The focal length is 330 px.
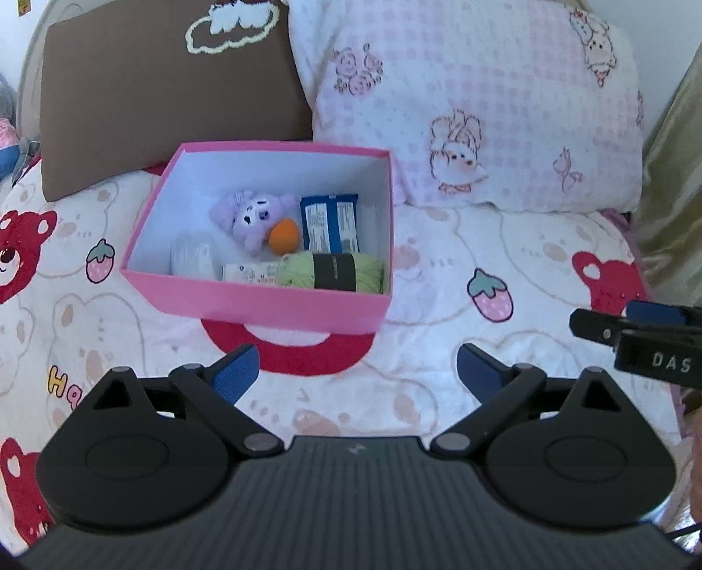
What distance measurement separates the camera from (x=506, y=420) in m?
0.068

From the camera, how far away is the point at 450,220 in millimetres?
477

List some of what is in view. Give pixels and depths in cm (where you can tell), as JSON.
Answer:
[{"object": "blue packet", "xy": [331, 222], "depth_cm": 43.4}, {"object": "purple plush toy", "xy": [257, 215], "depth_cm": 41.3}, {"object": "brown pillow", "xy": [162, 88], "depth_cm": 40.0}, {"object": "pink checked pillow", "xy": [474, 110], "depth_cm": 41.5}, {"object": "orange ball", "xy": [284, 236], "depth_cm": 40.9}, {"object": "small white pack", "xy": [250, 274]}]

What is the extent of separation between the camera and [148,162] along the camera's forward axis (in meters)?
0.479

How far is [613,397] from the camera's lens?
65 millimetres

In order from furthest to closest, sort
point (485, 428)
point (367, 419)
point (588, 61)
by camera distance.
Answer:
point (588, 61) > point (367, 419) > point (485, 428)

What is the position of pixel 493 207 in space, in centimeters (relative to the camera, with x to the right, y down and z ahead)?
(22.8, -10.0, 49.5)

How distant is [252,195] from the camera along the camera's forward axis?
0.442 meters

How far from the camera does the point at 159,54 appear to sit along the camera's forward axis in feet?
1.215

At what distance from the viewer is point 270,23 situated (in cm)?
36.8

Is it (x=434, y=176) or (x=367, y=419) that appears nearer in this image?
(x=367, y=419)

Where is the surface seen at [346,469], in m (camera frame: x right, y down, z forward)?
(-0.001, 0.037, 0.053)

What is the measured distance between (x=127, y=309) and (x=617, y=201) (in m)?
0.845

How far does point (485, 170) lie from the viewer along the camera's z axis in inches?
17.85

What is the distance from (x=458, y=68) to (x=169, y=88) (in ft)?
1.449

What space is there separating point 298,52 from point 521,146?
362 mm

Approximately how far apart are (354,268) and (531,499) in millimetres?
305

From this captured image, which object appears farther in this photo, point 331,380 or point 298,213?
point 298,213
